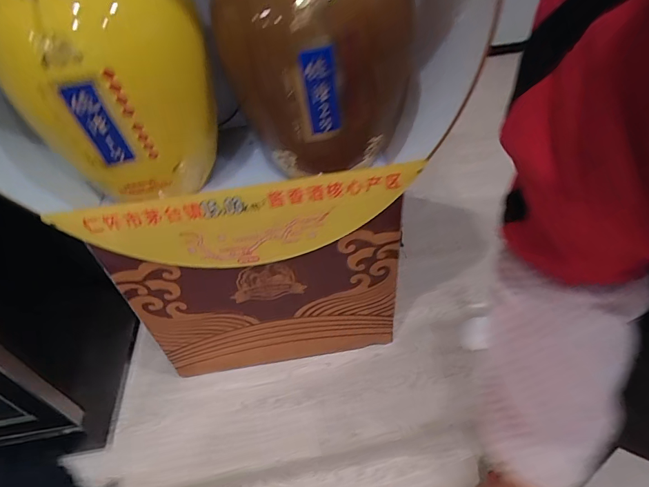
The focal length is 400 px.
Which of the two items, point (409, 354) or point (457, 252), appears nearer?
point (409, 354)

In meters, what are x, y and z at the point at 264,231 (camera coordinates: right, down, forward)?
(-0.106, -0.021, 0.701)

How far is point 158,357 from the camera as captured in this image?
3.516ft

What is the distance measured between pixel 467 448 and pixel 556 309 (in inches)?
25.67

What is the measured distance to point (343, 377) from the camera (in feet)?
3.265

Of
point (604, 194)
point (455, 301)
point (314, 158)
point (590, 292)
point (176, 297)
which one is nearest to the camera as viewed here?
point (604, 194)

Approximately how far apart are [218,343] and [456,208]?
0.890 meters

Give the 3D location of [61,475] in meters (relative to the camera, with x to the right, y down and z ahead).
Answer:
(-0.582, 0.513, 0.879)

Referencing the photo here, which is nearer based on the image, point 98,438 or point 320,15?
point 320,15

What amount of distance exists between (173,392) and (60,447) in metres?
0.259

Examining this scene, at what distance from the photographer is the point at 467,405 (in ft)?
2.964

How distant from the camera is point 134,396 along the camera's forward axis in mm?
1008

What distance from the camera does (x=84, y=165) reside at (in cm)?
59.3

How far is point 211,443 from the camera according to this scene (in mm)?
907

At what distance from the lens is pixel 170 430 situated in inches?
37.12

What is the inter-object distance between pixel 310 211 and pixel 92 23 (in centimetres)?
40.3

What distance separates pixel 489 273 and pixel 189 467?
931mm

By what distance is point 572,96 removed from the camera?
0.192 metres

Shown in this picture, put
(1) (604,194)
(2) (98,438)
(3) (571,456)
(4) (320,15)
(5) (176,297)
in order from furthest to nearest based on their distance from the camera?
(2) (98,438) → (5) (176,297) → (4) (320,15) → (3) (571,456) → (1) (604,194)

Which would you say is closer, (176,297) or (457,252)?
(176,297)

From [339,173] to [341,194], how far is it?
0.124 ft

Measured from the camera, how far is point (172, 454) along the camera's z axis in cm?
90.3

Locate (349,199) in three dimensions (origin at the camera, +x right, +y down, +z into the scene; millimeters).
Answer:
(42, -75, 678)
